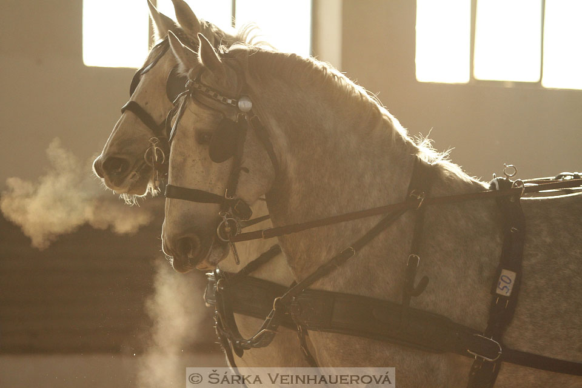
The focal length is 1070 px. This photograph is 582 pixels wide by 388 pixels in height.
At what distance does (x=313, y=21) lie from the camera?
11.9 meters

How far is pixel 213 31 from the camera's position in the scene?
4.52 m

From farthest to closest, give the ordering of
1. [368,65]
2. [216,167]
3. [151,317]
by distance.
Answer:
[368,65] > [151,317] > [216,167]

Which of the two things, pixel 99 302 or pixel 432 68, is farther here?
pixel 432 68

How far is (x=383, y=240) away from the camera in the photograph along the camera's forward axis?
10.6 feet

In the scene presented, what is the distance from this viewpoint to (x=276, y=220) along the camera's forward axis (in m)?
3.40

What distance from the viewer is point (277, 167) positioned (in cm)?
317

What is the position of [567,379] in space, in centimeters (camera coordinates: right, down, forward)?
(83, 56, 321)

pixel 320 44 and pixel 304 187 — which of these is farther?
pixel 320 44

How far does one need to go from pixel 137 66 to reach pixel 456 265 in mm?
7908

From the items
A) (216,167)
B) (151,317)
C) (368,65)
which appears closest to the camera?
(216,167)

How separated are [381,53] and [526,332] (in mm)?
8611

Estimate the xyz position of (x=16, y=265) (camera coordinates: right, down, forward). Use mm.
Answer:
(-2466, 640, 9625)

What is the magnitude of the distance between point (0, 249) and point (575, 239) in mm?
7200

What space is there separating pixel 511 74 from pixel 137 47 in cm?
491

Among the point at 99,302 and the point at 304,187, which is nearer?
the point at 304,187

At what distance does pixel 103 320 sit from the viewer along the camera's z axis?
9.64m

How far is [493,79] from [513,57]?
0.47m

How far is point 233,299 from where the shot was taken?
4492 mm

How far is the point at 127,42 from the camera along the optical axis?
35.0 feet

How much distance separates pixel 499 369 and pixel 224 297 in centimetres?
163

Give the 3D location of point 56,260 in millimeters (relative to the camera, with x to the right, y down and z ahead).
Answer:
(-2141, 605, 9758)

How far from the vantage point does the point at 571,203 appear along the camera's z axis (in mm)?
3506
